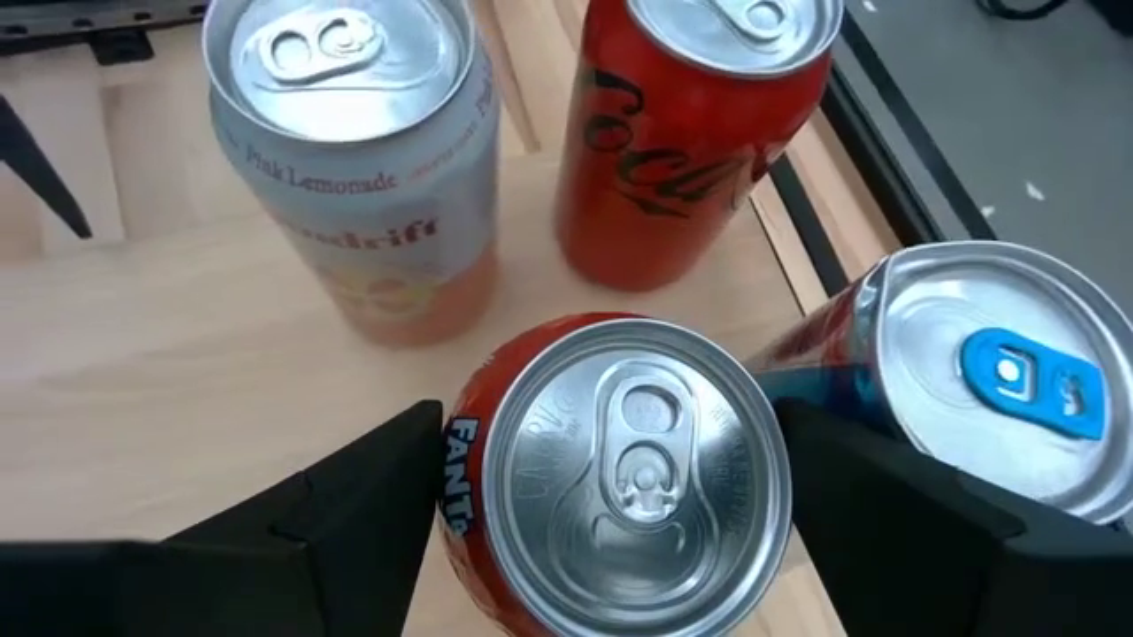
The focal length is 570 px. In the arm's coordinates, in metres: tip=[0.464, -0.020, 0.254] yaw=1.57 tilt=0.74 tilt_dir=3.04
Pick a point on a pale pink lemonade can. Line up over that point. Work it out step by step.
Pale pink lemonade can: pixel (346, 149)
Going straight down, the gripper lands at: (618, 419)
Error right in the picture ~ -0.055 m
Error up in the picture ~ 0.051 m
Picture right, in the arm's axes = (cos(yaw), sin(yaw)) = (cos(1.57), sin(1.57)) = (0.001, 1.000)
Picture up, in the arm's axes = (-sin(yaw), cos(yaw)) = (-1.000, 0.001)
Move = error right * picture right + error up * picture up = -0.055 * (0.001, 1.000) + 0.051 * (-1.000, 0.001) = (-0.051, -0.055) m
New position = tip + move = (0.464, -0.020) + (-0.051, -0.055) = (0.413, -0.075) m
Length of the move = sqrt((-0.051)**2 + (-0.055)**2) = 0.075 m
Lined up to begin with (within 0.02 m)? 0.075 >= 0.02, so no
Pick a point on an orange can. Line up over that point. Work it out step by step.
Orange can: pixel (615, 478)
Going straight down, the gripper lands at: (618, 419)
Error right in the picture ~ -0.004 m
Error up in the picture ~ -0.012 m
Picture right, in the arm's axes = (cos(yaw), sin(yaw)) = (cos(1.57), sin(1.57)) = (0.001, 1.000)
Picture up, in the arm's axes = (-sin(yaw), cos(yaw)) = (-1.000, 0.001)
Move = error right * picture right + error up * picture up = -0.004 * (0.001, 1.000) + (-0.012) * (-1.000, 0.001) = (0.012, -0.004) m
New position = tip + move = (0.464, -0.020) + (0.012, -0.004) = (0.476, -0.024) m
Length of the move = sqrt(0.012**2 + (-0.004)**2) = 0.013 m
Lined up to begin with (within 0.02 m)? 0.013 < 0.02, so yes
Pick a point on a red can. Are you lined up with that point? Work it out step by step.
Red can: pixel (682, 124)
Going straight down, the gripper lands at: (618, 419)
Error right in the picture ~ 0.018 m
Error up in the picture ~ 0.072 m
Picture right, in the arm's axes = (cos(yaw), sin(yaw)) = (cos(1.57), sin(1.57)) = (0.001, 1.000)
Picture up, in the arm's axes = (-sin(yaw), cos(yaw)) = (-1.000, 0.001)
Move = error right * picture right + error up * picture up = 0.018 * (0.001, 1.000) + 0.072 * (-1.000, 0.001) = (-0.072, 0.018) m
New position = tip + move = (0.464, -0.020) + (-0.072, 0.018) = (0.392, -0.002) m
Length of the move = sqrt((-0.072)**2 + 0.018**2) = 0.074 m
Lined up (within 0.02 m)? 0.074 >= 0.02, so no
